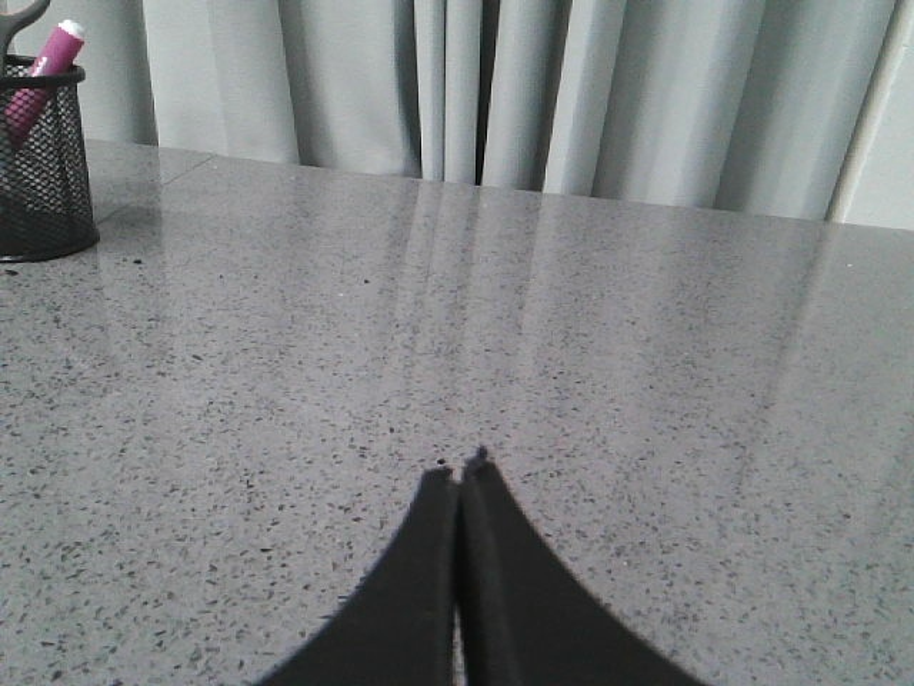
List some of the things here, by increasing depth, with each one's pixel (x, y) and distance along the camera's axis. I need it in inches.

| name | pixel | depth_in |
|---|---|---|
| black mesh pen holder | [44, 185] | 15.2 |
| pink marker | [66, 40] | 15.4 |

